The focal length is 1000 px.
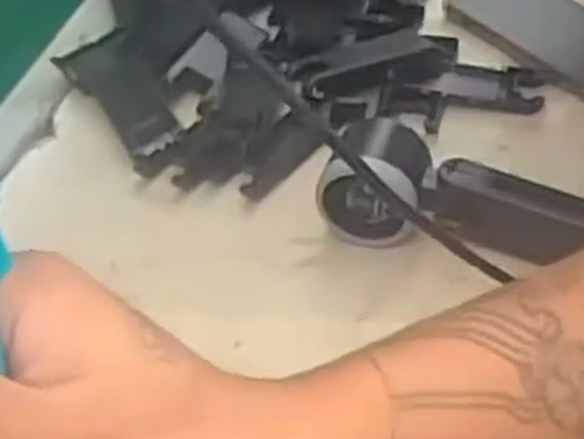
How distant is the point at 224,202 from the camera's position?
626 millimetres

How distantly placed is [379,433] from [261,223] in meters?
0.30

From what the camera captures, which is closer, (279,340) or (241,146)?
(279,340)

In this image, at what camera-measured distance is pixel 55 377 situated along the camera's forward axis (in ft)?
0.90

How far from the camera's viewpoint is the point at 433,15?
2.487 ft

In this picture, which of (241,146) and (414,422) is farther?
(241,146)

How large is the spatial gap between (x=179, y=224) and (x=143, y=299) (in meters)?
0.06

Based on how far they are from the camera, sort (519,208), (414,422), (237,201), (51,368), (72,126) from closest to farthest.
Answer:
(51,368)
(414,422)
(519,208)
(237,201)
(72,126)

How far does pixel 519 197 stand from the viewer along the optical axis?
1.793 feet

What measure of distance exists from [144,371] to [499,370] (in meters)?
0.12

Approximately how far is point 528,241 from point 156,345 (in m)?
0.32

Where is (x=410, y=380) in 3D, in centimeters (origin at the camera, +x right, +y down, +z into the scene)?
(3.9, 5.3, 32.8)

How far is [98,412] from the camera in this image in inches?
10.63

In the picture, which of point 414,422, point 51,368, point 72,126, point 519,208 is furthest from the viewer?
point 72,126

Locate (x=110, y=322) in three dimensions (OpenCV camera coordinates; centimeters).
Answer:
(-4.8, 2.8, 28.4)

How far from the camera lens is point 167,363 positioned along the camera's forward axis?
0.942 ft

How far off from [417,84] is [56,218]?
0.819 feet

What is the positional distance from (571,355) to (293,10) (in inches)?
19.35

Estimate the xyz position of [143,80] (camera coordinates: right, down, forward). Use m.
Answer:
(-0.101, -0.097, 0.716)

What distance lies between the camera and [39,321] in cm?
27.7

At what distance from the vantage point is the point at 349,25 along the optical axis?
2.452ft

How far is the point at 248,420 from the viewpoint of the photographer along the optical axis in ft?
0.99

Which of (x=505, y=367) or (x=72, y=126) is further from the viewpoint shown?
(x=72, y=126)
